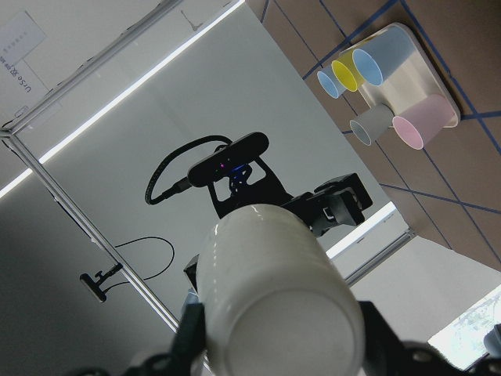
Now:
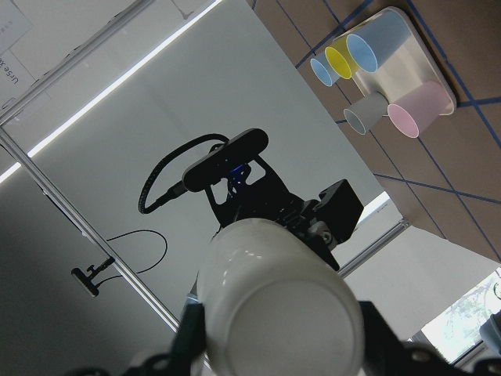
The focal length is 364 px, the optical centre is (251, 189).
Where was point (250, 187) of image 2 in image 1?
moved
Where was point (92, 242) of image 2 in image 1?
[101, 248]
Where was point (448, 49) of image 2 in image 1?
[452, 64]
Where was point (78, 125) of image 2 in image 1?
[89, 133]
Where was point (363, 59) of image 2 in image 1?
[369, 72]
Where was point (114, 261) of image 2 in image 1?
[122, 267]
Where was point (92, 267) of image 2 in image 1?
[100, 273]
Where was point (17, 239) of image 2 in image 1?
[27, 244]
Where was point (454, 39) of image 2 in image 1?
[457, 54]
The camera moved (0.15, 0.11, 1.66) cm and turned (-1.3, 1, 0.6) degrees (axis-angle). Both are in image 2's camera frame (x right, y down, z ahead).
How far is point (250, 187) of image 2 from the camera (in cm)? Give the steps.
In image 1: it moved, so can't triangulate
Estimated depth ≈ 33.2 cm
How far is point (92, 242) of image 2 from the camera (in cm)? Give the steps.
In image 1: (101, 248)
Lens distortion: small
Without the rotation = (101, 248) rotated by (1.3, -1, -0.6) degrees = (95, 242)
Disparity in x = 95 - 92 = 3 px, too small to triangulate
Estimated depth ≈ 126.7 cm
